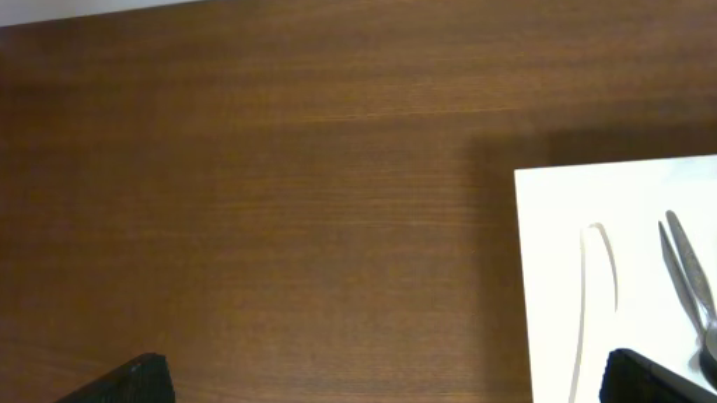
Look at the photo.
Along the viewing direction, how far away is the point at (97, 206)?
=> about 49.1 cm
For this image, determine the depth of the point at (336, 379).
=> about 39.3 cm
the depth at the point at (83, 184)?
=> about 50.1 cm
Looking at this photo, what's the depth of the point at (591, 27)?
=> about 39.2 cm
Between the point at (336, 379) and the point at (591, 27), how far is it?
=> about 38.4 cm
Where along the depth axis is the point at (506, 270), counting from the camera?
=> about 37.3 cm
